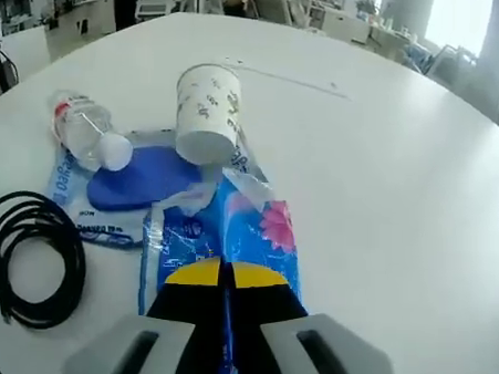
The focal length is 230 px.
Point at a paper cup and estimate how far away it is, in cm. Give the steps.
Position in the image: (208, 87)
Endpoints: (177, 113), (238, 115)
Size in pixels = sqrt((238 - 177)^2 + (115 - 113)^2) = 61 px
Physical size: about 5.5 cm
Depth = focal length * physical size / size in pixels = 230 * 5.5 / 61 = 20.7 cm
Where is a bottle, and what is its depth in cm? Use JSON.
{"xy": [83, 131], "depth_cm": 19.9}
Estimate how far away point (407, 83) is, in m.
0.547
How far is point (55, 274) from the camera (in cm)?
13.6
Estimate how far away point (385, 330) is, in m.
0.115
